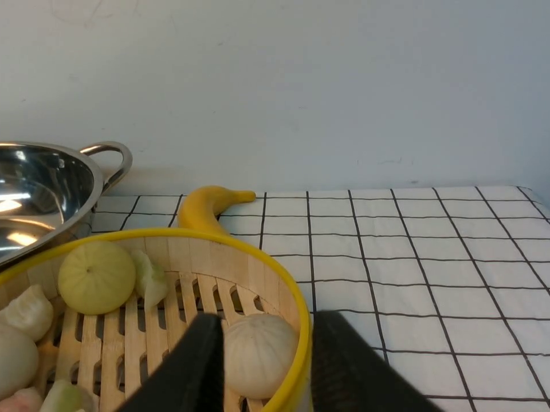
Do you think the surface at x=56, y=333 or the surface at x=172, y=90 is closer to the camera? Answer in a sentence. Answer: The surface at x=56, y=333 is closer.
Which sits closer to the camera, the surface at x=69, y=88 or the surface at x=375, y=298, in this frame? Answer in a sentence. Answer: Pretty sure it's the surface at x=375, y=298.
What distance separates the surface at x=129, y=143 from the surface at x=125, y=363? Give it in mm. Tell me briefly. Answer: 305 mm or so.
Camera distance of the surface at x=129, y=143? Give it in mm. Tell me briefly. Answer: About 581 mm.
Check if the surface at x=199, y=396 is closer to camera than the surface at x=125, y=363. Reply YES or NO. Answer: YES
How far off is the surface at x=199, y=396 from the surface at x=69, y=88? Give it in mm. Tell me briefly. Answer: Straight line: 536 mm.
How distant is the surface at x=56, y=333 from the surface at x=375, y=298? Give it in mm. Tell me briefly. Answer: Around 247 mm.
